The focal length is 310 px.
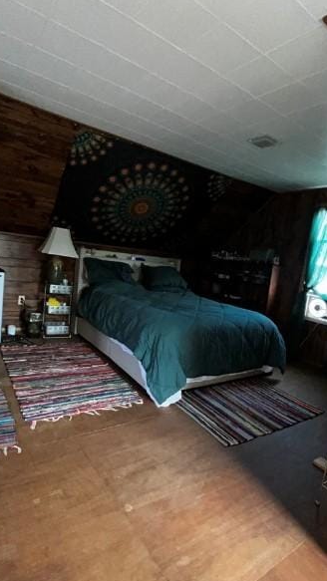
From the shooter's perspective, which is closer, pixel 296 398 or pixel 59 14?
pixel 59 14

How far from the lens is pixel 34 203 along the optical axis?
366 centimetres

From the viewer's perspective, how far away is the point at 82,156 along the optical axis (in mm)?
3266

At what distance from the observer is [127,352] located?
2.99 m

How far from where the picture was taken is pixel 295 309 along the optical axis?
14.1 ft

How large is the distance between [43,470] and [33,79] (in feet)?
8.40

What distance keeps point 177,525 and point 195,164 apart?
3492 mm

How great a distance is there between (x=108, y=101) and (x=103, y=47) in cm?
62

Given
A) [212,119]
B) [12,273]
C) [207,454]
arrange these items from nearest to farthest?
1. [207,454]
2. [212,119]
3. [12,273]

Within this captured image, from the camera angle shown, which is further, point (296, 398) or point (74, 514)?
point (296, 398)

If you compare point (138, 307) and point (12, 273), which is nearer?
point (138, 307)

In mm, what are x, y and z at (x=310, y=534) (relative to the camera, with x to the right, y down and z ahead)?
(729, 1214, 1467)

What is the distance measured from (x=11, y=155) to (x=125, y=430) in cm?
272

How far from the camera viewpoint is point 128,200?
3984 mm

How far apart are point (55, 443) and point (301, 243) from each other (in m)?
3.88

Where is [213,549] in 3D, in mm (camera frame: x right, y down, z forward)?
(227, 1173, 1341)

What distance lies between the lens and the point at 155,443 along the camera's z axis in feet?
6.74

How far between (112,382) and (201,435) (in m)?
1.05

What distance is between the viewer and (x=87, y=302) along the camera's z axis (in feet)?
13.0

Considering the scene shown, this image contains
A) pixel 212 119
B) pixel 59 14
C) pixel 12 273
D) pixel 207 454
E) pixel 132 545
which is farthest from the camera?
pixel 12 273

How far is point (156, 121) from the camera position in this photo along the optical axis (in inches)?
108

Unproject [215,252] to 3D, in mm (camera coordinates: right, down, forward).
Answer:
(867, -600, 5201)

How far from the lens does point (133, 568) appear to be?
3.98ft
